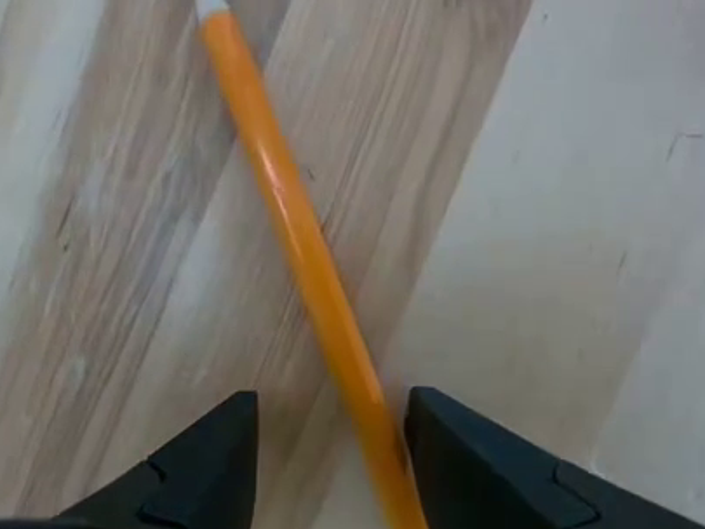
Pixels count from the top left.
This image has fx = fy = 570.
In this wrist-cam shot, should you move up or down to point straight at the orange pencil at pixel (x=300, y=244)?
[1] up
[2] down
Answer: [1]
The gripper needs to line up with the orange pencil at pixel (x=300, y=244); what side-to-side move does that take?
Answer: left by 0.8 cm
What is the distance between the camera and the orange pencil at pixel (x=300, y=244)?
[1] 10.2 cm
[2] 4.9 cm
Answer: [1]
